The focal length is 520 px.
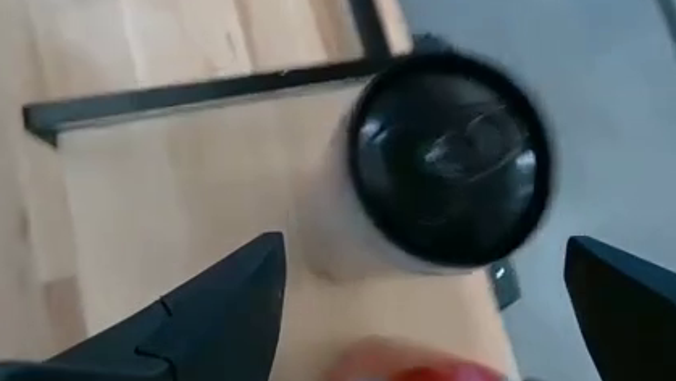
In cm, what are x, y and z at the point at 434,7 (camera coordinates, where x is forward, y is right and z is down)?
(144.7, 27.7, -52.2)

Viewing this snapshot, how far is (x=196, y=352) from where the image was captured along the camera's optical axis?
0.07 m

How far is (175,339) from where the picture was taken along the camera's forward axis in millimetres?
66

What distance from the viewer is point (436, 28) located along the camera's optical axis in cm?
143.4

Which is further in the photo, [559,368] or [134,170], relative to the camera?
[559,368]

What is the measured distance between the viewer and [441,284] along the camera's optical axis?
10.91 inches

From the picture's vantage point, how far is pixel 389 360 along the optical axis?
265 millimetres

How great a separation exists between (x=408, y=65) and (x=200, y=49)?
0.34 metres

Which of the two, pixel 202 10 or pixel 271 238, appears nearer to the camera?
pixel 271 238

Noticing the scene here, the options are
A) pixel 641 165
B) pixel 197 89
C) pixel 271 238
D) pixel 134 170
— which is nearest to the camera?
pixel 271 238

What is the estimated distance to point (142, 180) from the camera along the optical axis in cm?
26.5

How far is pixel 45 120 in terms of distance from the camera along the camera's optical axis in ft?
0.76

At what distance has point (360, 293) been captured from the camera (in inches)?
10.64

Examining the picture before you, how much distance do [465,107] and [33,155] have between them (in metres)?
0.37

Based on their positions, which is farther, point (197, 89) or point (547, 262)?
point (547, 262)

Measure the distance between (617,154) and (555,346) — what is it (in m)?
0.58

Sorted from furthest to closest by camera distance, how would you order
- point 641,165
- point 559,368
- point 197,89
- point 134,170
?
point 641,165, point 559,368, point 134,170, point 197,89

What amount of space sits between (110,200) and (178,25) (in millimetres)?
224

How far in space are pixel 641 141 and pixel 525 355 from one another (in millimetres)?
727

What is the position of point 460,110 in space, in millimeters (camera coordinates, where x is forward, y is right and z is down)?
(127, 31, -20)

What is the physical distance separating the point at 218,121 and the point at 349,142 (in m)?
0.17

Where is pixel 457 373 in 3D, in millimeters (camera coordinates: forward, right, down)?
(158, 36, 55)

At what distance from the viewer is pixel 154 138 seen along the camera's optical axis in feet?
0.88
